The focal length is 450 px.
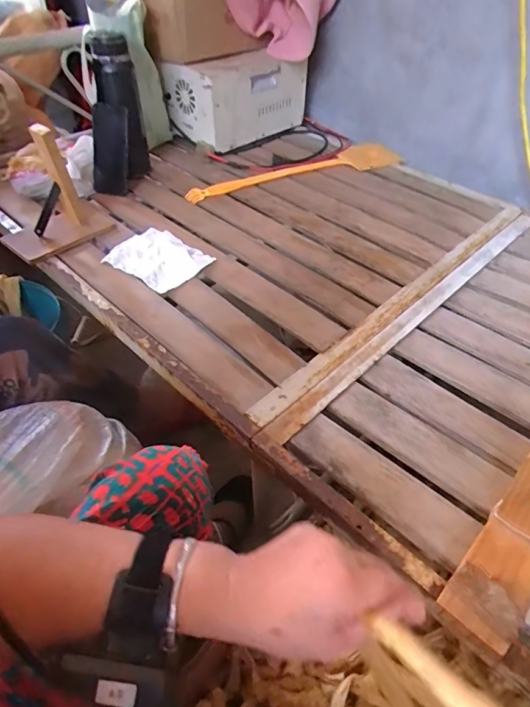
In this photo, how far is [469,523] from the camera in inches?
17.84

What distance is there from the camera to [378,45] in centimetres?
104.8

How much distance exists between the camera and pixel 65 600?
0.28 meters

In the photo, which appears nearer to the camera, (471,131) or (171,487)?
(171,487)

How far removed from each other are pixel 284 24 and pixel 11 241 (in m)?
0.81

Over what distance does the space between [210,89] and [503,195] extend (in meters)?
0.69

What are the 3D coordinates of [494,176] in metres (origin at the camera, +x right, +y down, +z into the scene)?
(0.513, -0.396, 1.012)

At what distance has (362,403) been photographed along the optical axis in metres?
0.58

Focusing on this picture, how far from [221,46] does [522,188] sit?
737 mm

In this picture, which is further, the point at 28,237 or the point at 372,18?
the point at 372,18

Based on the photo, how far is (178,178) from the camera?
99.3 centimetres

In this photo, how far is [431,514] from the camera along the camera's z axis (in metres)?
0.47

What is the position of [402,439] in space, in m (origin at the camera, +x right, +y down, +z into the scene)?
(0.161, 0.101, 0.531)

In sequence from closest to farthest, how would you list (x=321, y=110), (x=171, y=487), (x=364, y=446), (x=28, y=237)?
(x=171, y=487)
(x=364, y=446)
(x=28, y=237)
(x=321, y=110)

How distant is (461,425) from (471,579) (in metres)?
0.19

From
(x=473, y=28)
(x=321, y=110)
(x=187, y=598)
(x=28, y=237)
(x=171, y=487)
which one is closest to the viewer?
(x=187, y=598)

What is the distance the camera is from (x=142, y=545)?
0.30 m

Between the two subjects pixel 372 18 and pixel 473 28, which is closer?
pixel 473 28

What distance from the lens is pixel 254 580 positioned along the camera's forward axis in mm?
293

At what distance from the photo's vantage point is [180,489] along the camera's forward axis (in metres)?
0.41

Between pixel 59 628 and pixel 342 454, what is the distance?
324mm

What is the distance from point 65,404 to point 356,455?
0.38m

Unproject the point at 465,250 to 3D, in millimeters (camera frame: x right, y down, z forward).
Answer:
(361, -186, 814)
